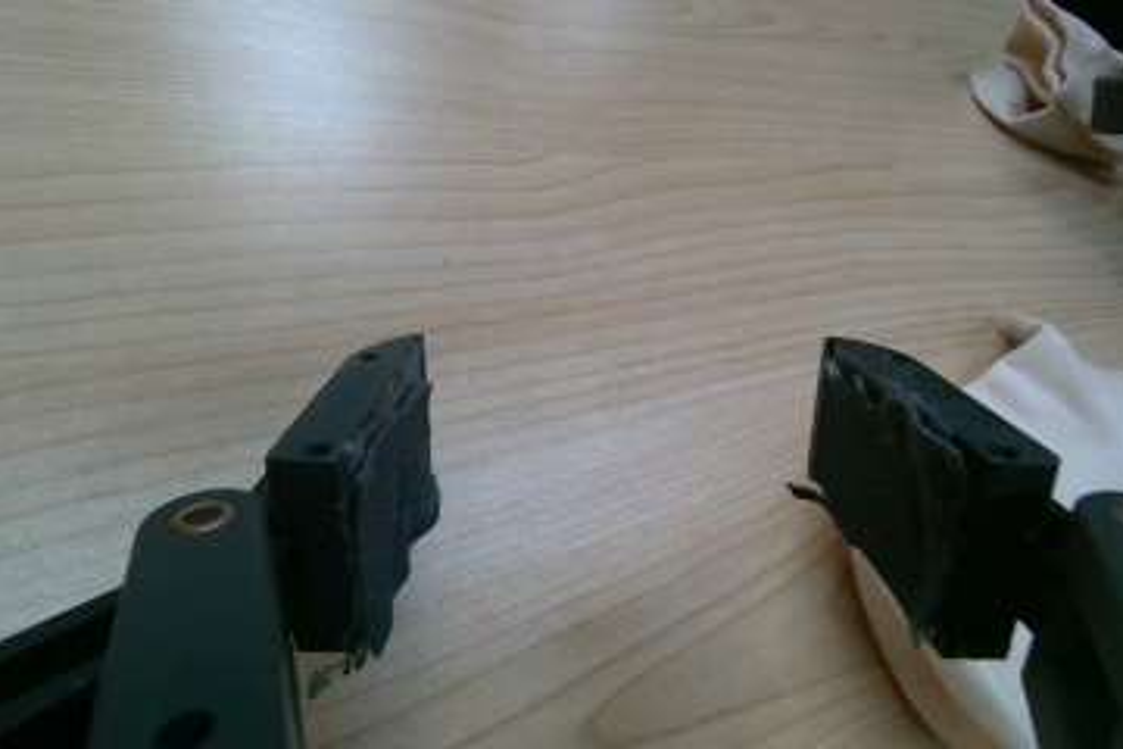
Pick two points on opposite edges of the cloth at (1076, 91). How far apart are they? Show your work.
True size ≈ 5.7 cm
Edge pixels: (1037, 144), (1110, 47)
Apparent size = √((1110 - 1037)² + (144 - 47)²) = 121 px
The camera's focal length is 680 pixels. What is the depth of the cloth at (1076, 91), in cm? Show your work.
Distance from the camera = focal length · true size / apparent size = 680 · 5.7 / 121 = 32.0 cm
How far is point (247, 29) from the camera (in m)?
0.167
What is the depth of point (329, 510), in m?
0.064
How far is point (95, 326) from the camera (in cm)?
11.2
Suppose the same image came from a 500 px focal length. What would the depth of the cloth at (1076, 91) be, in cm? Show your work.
Distance from the camera = focal length · true size / apparent size = 500 · 5.7 / 121 = 23.6 cm
